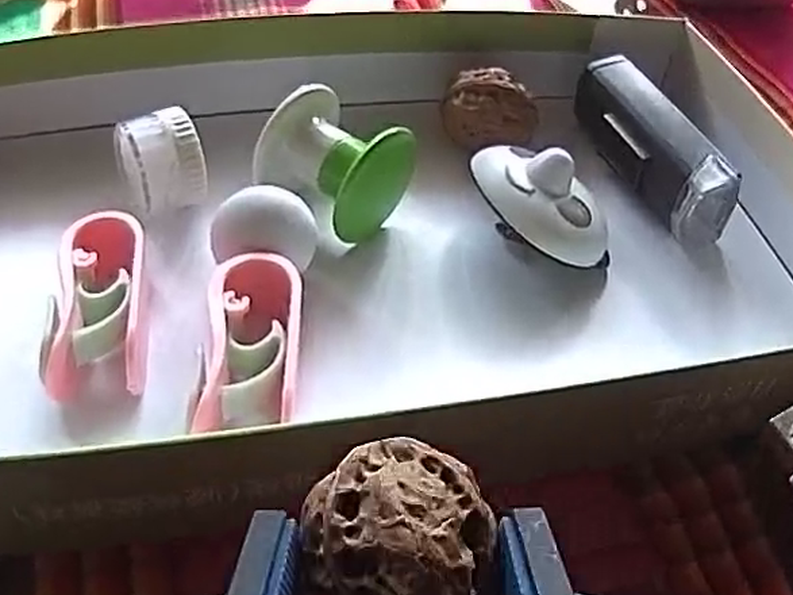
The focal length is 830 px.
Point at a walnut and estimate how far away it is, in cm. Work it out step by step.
Pixel: (491, 104)
Edges: (441, 114), (533, 102)
Size in pixels = √((533 − 441)² + (114 − 102)²) = 93 px
True size ≈ 2.9 cm
Depth = focal length × true size / size in pixels = 830 × 2.9 / 93 = 25.9 cm
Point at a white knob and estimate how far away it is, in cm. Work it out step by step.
Pixel: (545, 203)
Edges: (509, 146), (581, 270)
Size in pixels = √((581 − 509)² + (270 − 146)²) = 143 px
True size ≈ 4.0 cm
Depth = focal length × true size / size in pixels = 830 × 4.0 / 143 = 23.2 cm
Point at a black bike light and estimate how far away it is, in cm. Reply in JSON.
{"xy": [653, 149], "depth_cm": 23.5}
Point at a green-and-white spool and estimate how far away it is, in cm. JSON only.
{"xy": [349, 162], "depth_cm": 20.9}
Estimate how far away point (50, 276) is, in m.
0.204
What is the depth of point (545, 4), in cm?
34.0
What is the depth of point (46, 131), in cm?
24.1
